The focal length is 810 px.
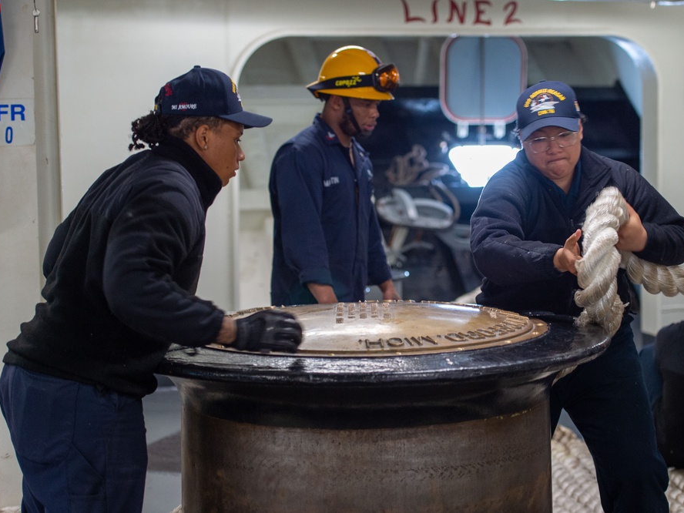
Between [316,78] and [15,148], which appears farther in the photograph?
[316,78]

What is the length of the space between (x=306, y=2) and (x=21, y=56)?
2.42m

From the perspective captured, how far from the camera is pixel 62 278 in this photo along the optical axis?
5.68 feet

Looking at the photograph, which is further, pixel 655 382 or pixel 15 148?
pixel 655 382

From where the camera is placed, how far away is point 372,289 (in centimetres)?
579

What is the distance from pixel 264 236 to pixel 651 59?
153 inches

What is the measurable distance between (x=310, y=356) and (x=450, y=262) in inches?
224

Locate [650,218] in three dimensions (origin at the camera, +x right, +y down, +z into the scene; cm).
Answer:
(85, -11, 224)

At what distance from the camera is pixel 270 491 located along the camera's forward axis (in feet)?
5.43

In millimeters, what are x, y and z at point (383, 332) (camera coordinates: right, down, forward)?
(93, 168, 1792)

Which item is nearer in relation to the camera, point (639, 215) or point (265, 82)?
point (639, 215)

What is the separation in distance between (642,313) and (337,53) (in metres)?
3.27

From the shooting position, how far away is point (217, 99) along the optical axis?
1.84 metres

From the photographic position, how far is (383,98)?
3.36 m

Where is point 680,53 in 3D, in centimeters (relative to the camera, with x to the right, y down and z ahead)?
(221, -133, 529)

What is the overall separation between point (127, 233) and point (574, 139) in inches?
52.6

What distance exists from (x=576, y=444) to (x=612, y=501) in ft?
4.95

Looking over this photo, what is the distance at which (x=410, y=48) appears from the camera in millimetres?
8072

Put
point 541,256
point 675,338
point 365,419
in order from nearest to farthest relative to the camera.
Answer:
1. point 365,419
2. point 541,256
3. point 675,338

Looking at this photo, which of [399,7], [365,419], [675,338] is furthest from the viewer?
[399,7]

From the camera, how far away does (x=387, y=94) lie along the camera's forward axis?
334 centimetres

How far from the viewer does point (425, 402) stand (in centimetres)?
162

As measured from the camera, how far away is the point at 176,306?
154 cm
